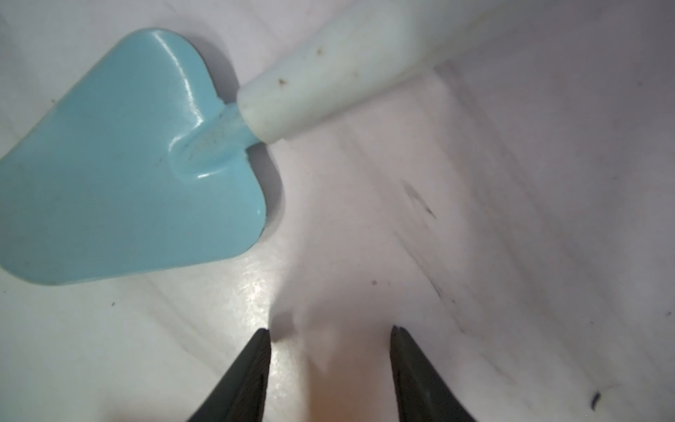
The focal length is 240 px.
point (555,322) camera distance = 90mm
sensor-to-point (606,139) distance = 79mm
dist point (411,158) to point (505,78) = 38mm
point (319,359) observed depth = 98mm
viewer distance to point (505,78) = 78mm
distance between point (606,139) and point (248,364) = 137mm
